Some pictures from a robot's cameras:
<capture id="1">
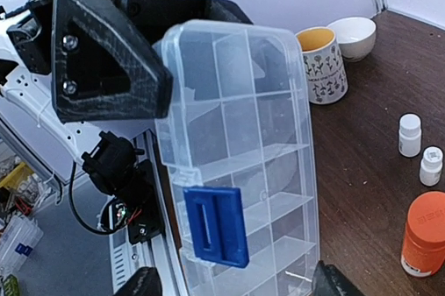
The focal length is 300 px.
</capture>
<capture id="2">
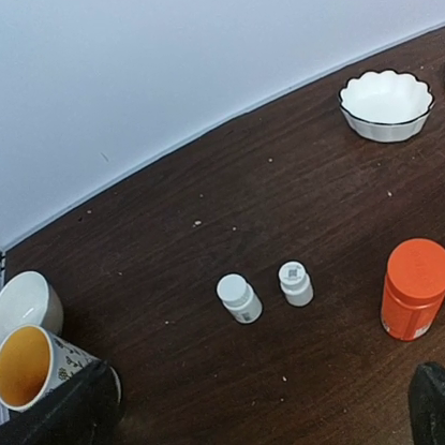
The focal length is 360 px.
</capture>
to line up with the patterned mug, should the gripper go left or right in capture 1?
Right.
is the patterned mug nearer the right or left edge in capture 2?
Left.
